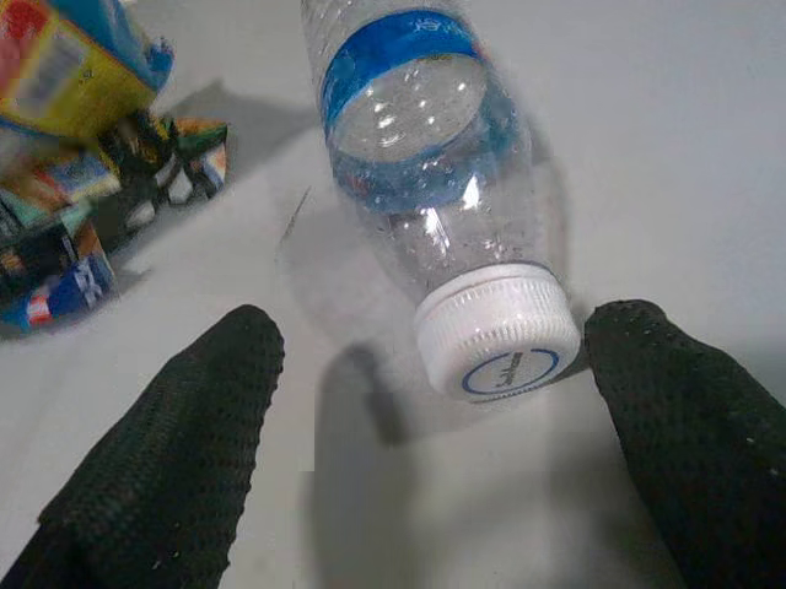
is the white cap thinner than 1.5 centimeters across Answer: Nope
